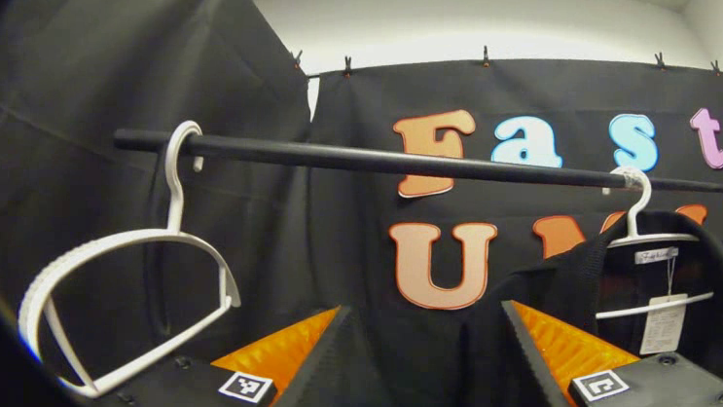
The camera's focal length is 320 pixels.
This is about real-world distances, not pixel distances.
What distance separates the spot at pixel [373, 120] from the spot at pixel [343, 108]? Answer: approx. 14.6 cm
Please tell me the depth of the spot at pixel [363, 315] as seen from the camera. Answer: approx. 100.7 cm
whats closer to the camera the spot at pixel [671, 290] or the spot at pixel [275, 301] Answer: the spot at pixel [671, 290]
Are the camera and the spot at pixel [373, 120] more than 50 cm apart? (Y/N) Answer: Y
